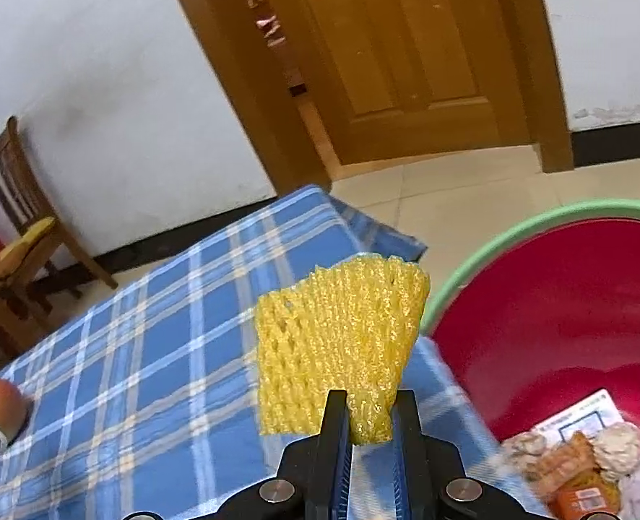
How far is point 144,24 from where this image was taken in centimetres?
122.1

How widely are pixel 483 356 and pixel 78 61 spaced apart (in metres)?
1.634

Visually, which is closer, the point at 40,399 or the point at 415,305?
the point at 415,305

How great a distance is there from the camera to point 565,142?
3.837 feet

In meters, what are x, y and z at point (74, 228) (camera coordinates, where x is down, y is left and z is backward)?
(-0.162, 1.163, -1.885)

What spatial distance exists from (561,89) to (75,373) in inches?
50.65

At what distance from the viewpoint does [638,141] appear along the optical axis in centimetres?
108.6

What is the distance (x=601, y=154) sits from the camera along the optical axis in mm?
1157

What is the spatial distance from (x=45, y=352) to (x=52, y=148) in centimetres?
151.6

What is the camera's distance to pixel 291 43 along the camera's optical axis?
1547mm

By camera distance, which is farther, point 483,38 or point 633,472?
point 483,38

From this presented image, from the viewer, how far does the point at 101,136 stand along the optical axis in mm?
1534

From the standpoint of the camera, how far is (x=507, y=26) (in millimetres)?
1163

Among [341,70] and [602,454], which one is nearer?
[602,454]

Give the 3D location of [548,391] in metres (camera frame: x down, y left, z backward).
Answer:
(0.137, -0.238, -0.411)

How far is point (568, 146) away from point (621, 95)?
239mm

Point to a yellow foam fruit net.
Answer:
[338,344]

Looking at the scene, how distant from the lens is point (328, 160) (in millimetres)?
1842
